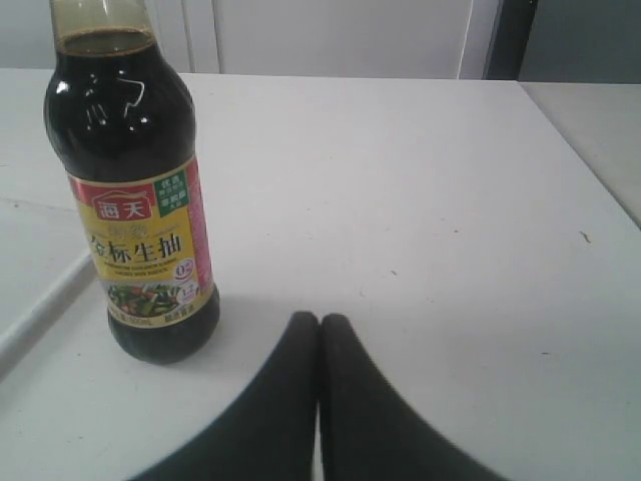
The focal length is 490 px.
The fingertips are 15.8 centimeters off the table.
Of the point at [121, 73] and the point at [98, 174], the point at [121, 73] is higher.
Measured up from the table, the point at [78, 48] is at 18.9 centimeters.
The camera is 25.5 centimeters above the table.
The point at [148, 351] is 2.3 centimeters above the table.
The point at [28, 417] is 0.0 centimeters above the table.
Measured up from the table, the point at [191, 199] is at 11.5 centimeters.
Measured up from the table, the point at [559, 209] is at 0.0 centimeters.
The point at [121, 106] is 16.9 centimeters above the table.
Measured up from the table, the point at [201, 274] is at 6.5 centimeters.
